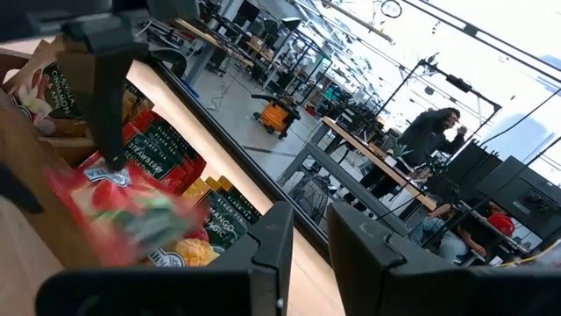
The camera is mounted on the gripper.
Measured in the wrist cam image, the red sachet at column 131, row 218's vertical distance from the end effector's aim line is 3 centimeters down.
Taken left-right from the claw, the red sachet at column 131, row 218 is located 10 centimeters left.
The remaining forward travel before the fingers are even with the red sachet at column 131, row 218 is 5 centimeters.
